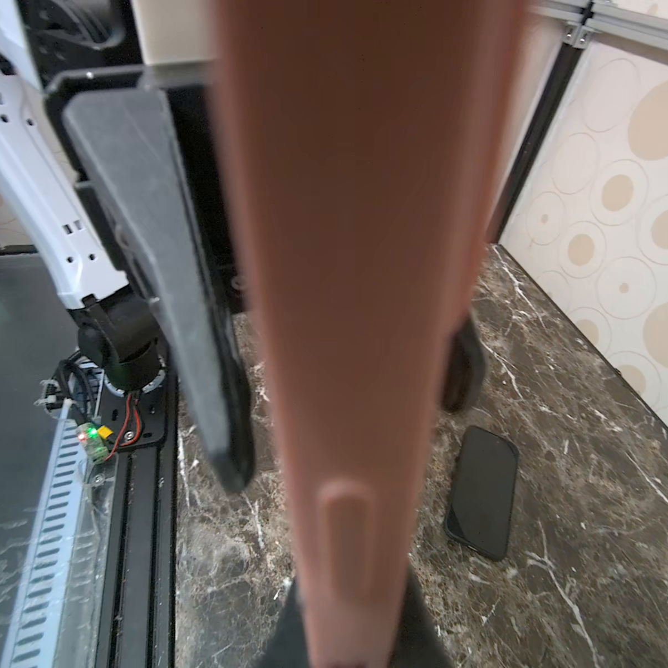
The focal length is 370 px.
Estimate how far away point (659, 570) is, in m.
0.439
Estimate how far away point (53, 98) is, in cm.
8.8
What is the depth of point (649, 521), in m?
0.479
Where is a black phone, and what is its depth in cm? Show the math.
Position in the image: (486, 465)
Opposite edges: (472, 549), (494, 434)
Apparent span = √((494 − 472)² + (549 − 434)²) = 117 px
Actual span ≈ 14.8 cm
Distance = focal length × actual span / apparent span = 370 × 14.8 / 117 = 46.8 cm
